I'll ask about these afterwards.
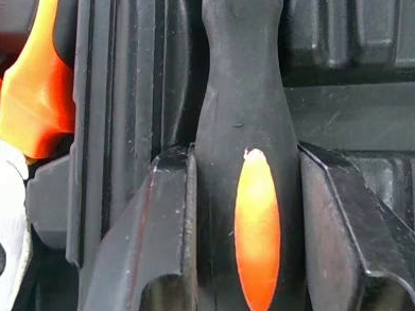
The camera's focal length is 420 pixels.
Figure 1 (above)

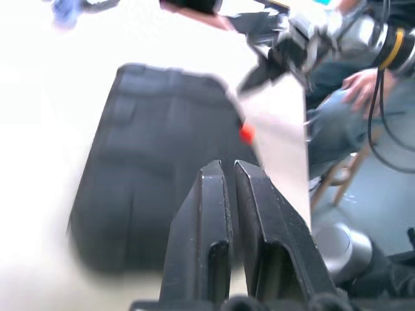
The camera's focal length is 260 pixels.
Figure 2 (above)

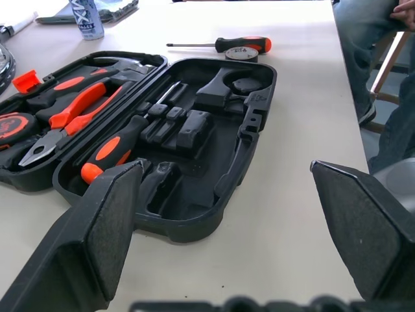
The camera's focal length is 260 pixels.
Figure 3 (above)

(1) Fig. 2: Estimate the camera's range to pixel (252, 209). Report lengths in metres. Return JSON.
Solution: {"result_m": 0.067}
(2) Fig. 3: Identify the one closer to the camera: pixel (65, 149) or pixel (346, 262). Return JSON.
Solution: {"result": "pixel (346, 262)"}
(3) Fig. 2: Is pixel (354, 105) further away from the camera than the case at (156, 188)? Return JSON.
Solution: {"result": true}
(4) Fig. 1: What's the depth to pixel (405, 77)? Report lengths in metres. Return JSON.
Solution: {"result_m": 0.096}
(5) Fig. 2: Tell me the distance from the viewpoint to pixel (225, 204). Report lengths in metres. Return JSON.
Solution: {"result_m": 0.069}
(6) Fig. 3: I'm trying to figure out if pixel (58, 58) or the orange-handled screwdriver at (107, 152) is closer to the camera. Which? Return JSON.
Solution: {"result": "orange-handled screwdriver at (107, 152)"}
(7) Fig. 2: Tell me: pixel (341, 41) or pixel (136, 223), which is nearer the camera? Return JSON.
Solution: {"result": "pixel (136, 223)"}
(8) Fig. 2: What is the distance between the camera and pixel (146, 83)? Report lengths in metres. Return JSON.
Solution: {"result_m": 0.293}
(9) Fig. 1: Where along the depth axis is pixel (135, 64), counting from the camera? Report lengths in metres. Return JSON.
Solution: {"result_m": 0.093}
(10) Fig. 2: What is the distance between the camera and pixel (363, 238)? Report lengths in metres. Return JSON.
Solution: {"result_m": 0.385}
